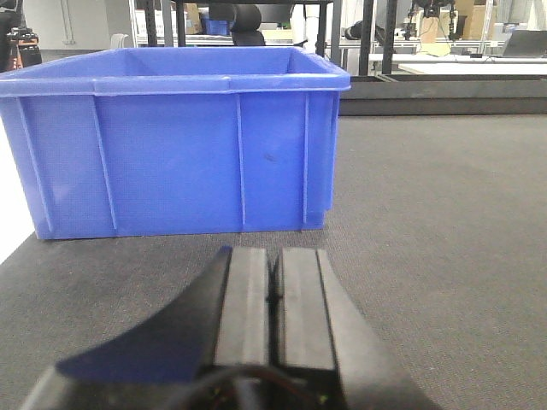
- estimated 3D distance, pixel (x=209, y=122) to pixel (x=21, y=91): 0.17 meters
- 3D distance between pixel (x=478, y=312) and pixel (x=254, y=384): 0.32 meters
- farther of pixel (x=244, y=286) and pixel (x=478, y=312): pixel (x=478, y=312)
